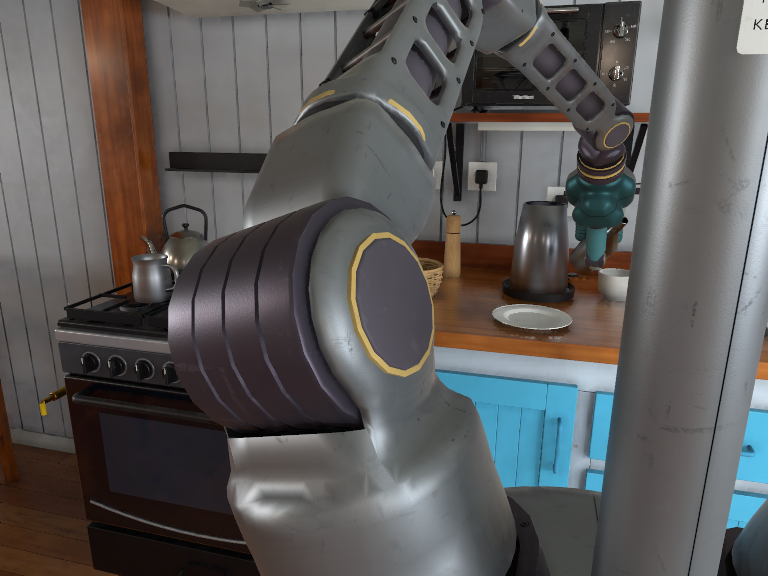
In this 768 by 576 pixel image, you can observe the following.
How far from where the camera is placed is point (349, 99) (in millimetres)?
392

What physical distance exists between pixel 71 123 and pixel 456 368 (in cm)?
165.4

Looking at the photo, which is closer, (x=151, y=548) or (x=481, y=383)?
(x=481, y=383)

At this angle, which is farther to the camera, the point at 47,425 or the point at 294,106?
the point at 47,425

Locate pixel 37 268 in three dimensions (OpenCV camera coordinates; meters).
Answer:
(-1.348, -0.076, 2.199)

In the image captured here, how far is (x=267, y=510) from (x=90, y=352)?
1338mm

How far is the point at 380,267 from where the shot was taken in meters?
0.303

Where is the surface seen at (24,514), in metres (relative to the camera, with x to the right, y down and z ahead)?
(-1.278, 0.805, 2.010)

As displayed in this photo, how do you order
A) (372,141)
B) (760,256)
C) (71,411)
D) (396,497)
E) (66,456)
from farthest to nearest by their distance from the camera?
(66,456) > (71,411) > (372,141) > (396,497) > (760,256)

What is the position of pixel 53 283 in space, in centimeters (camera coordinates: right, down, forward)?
(-128.4, -1.7, 219.8)

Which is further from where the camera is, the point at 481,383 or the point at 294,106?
the point at 294,106

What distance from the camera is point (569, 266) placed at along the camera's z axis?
5.447 feet

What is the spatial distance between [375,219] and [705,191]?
0.169m

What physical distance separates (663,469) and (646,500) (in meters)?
0.017

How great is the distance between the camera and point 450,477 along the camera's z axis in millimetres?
304

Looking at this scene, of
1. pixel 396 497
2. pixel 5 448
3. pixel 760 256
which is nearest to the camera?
pixel 760 256

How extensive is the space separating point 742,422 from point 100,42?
2.069 m

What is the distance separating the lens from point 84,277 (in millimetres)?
2152

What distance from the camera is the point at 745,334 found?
0.693 feet

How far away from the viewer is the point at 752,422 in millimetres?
1082

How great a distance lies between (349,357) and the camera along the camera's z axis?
0.279 metres

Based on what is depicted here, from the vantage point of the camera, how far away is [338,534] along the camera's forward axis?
28.6 cm

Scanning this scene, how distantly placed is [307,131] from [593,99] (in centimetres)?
64.8
